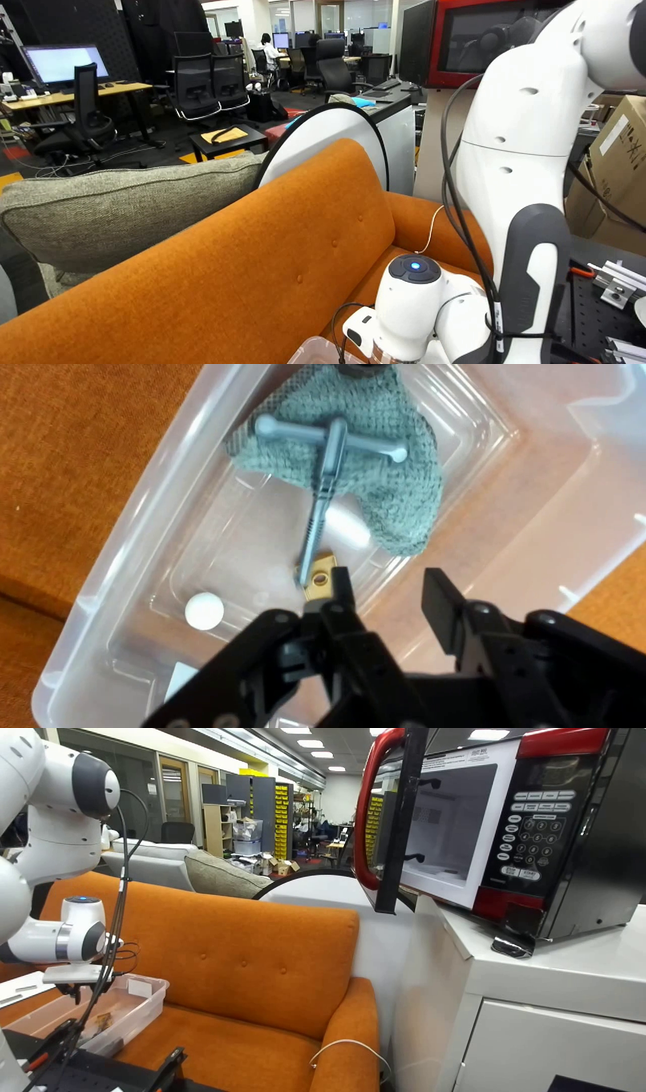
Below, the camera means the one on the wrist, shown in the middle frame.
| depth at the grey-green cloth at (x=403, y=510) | 0.29 meters |
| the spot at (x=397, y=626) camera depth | 0.36 meters |
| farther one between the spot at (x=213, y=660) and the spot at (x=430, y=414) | the spot at (x=430, y=414) |
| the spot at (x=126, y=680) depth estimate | 0.31 meters |
